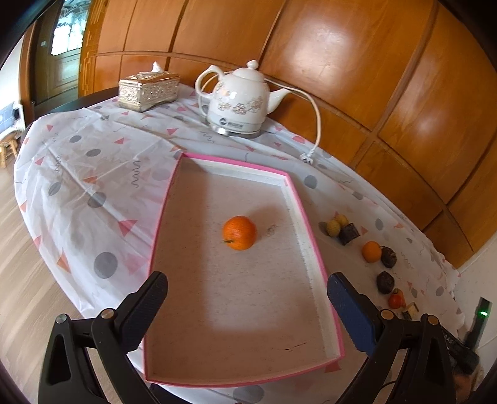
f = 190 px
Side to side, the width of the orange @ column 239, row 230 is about 4 cm.
